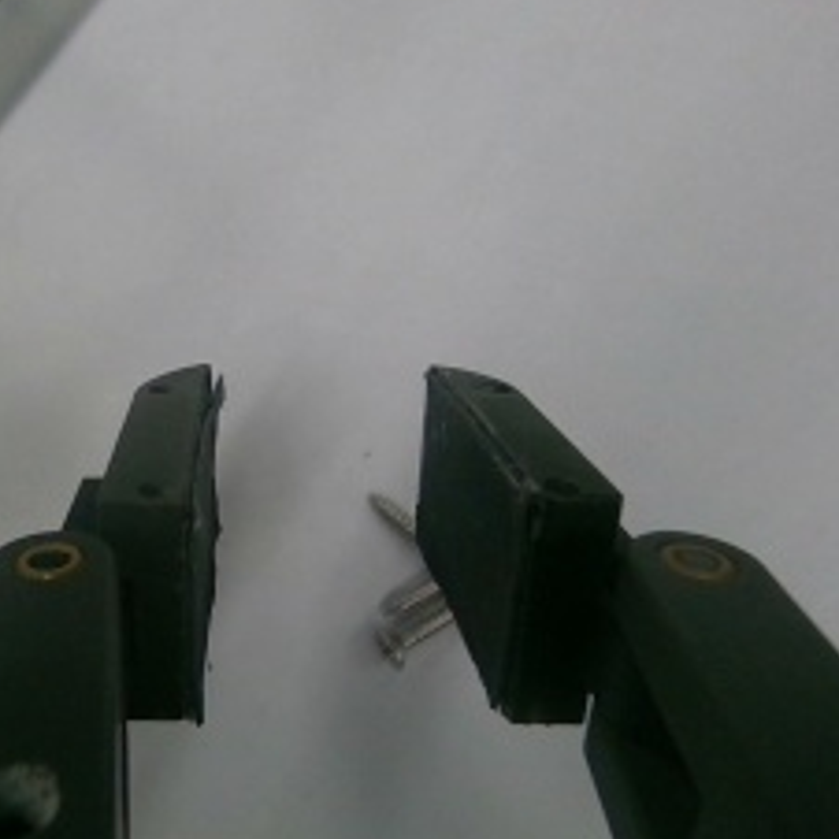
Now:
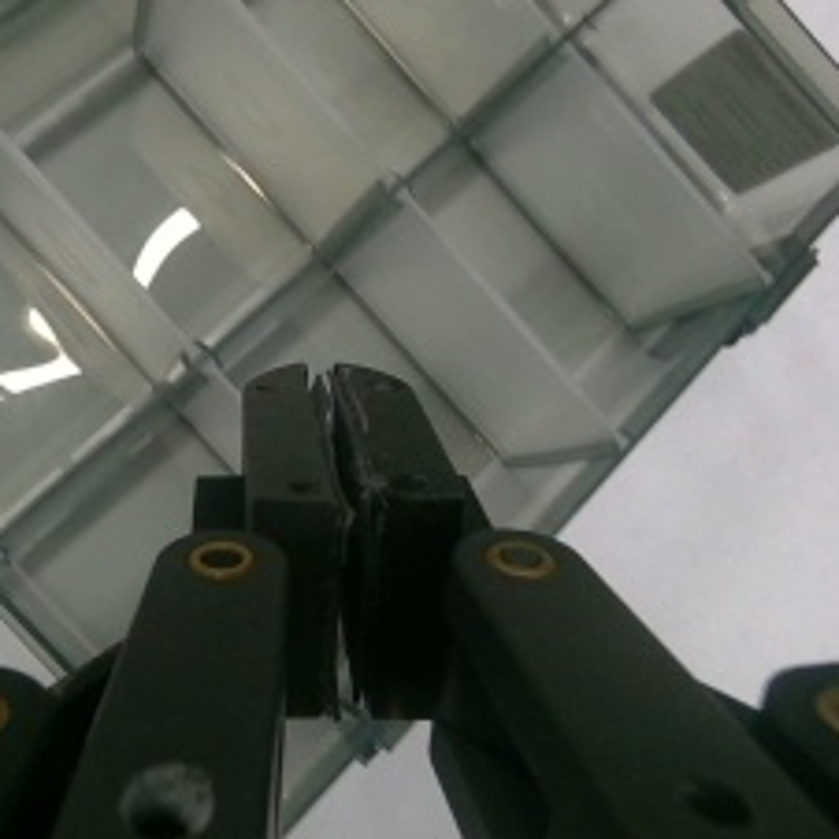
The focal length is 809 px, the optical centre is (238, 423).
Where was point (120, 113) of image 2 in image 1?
out of view
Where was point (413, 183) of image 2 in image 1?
out of view
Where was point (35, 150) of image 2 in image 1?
out of view
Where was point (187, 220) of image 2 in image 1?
out of view
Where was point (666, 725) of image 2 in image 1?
on the gripper
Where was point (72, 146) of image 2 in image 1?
out of view
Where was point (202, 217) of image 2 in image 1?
out of view
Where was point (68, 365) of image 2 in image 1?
out of view
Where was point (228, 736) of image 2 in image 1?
on the gripper
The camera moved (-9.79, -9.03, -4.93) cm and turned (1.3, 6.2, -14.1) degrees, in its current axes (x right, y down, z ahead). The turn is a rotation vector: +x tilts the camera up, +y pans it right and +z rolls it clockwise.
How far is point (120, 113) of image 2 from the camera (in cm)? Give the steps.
Same point in image 1: out of view, so can't triangulate
Depth ≈ 17.9 cm
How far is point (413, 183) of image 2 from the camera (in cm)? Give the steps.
Same point in image 1: out of view, so can't triangulate
Depth ≈ 19.2 cm
